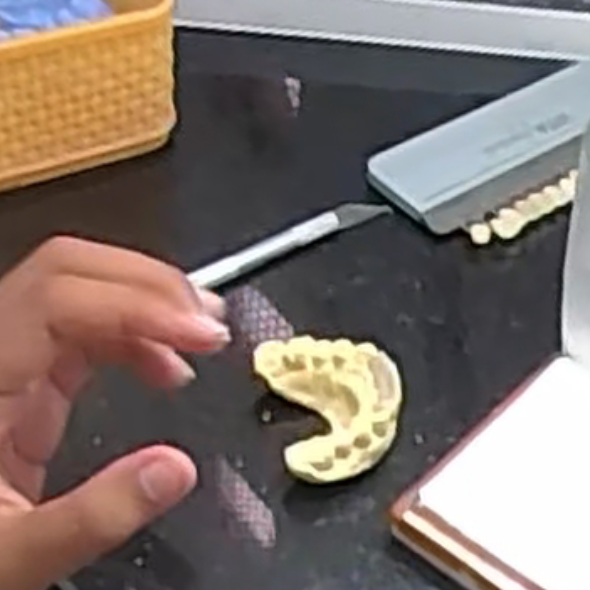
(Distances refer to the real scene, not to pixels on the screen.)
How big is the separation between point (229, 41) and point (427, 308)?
0.187m

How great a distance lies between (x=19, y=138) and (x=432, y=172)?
162 millimetres

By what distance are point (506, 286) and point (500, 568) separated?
0.147 metres

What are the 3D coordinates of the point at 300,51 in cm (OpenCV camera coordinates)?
(0.3, -11.2, 61.7)

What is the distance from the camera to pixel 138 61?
0.511 meters

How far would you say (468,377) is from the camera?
0.468 metres

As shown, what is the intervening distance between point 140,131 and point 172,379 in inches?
6.92

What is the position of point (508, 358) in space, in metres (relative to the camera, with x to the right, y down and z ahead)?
(0.078, 0.023, 0.472)

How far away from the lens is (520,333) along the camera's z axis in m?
0.483

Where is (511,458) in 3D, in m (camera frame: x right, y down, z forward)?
(0.070, 0.053, 0.416)

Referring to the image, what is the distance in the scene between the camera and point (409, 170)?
21.29 inches

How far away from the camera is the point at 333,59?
2.024 feet

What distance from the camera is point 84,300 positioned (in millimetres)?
330

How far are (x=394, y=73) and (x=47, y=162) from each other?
7.03 inches

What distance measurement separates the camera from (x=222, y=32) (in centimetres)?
60.9

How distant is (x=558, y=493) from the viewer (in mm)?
408

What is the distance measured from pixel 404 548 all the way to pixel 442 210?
0.161 metres

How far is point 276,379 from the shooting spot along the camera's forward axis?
444 millimetres
